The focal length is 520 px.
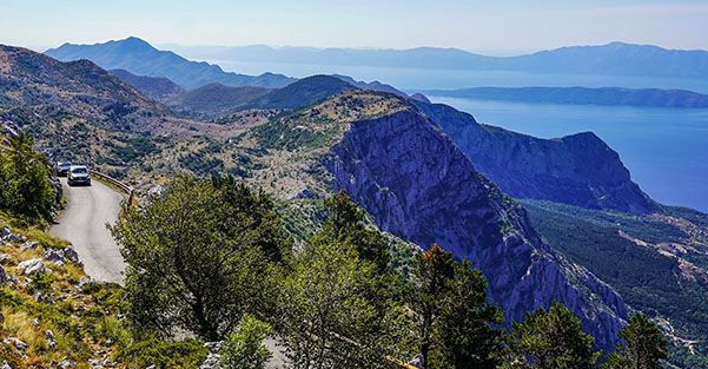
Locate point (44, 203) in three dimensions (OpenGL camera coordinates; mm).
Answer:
(-26624, -1561, -41104)

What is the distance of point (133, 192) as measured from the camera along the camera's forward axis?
56274 millimetres

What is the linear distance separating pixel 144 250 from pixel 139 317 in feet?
9.54

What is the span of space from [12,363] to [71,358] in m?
2.27

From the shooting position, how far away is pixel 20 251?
80.6 ft

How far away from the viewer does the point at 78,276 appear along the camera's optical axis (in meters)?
24.6

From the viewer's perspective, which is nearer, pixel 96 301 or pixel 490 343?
pixel 96 301

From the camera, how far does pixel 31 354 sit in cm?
1455

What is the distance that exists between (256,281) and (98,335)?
735 centimetres

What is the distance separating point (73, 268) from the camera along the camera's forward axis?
2590cm

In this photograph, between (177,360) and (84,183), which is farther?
(84,183)

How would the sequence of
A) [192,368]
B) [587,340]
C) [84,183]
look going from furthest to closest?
[84,183] → [587,340] → [192,368]

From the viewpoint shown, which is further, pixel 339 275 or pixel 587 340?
pixel 587 340

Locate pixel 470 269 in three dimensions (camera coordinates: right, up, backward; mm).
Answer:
(7979, -6093, -37435)

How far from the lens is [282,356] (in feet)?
83.3

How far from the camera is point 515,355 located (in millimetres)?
36946

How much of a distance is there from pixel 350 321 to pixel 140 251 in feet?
31.8

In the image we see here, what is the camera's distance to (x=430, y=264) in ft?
125

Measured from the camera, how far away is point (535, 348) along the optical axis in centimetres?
3509

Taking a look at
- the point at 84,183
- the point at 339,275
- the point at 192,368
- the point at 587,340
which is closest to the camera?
the point at 192,368

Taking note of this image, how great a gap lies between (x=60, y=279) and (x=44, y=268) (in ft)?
3.16

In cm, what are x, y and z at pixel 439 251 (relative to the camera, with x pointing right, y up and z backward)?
(604, -500, -3849)

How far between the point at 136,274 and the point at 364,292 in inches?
430
